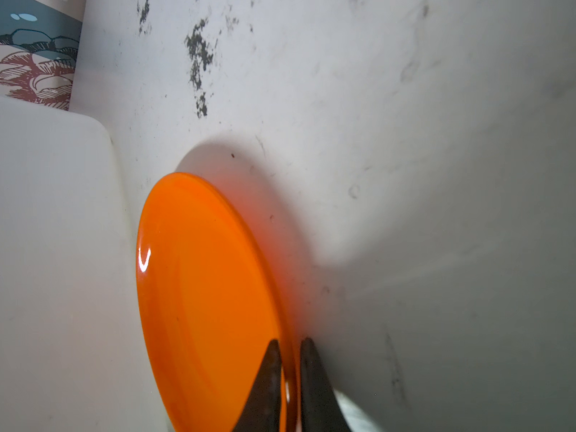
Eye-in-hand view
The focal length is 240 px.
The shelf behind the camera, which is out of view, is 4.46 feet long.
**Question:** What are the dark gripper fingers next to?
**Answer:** The dark gripper fingers are next to the rim of the orange plate.

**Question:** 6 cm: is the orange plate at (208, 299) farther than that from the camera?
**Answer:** yes

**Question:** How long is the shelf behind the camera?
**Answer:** 4.46 feet

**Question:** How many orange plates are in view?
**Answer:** One

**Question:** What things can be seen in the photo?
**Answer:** An orange plate, dark gripper fingers, a scuffed white surface, a plain white object and a patterned item

